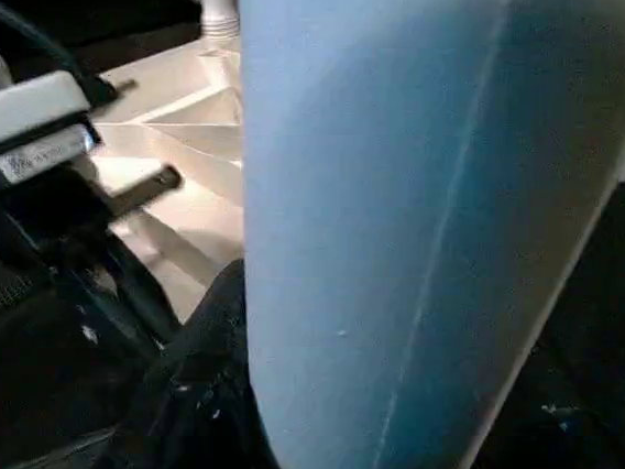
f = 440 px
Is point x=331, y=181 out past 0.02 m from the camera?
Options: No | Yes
Yes

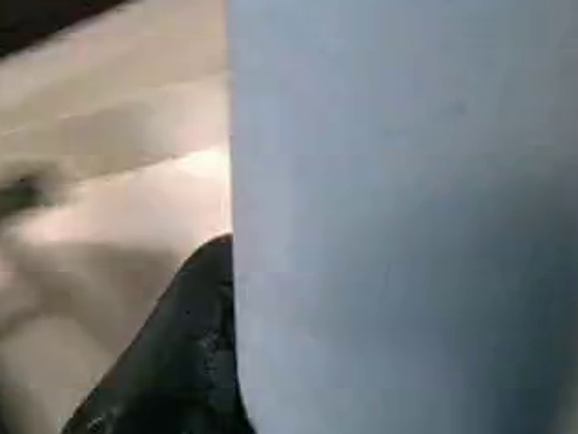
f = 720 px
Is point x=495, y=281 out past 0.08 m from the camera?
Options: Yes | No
No

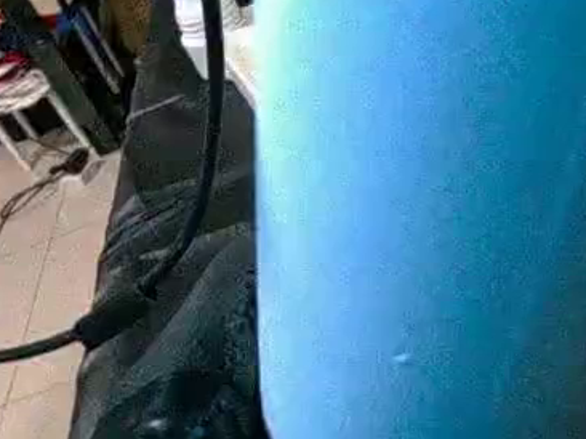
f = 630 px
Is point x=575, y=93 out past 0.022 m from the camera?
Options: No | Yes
Yes

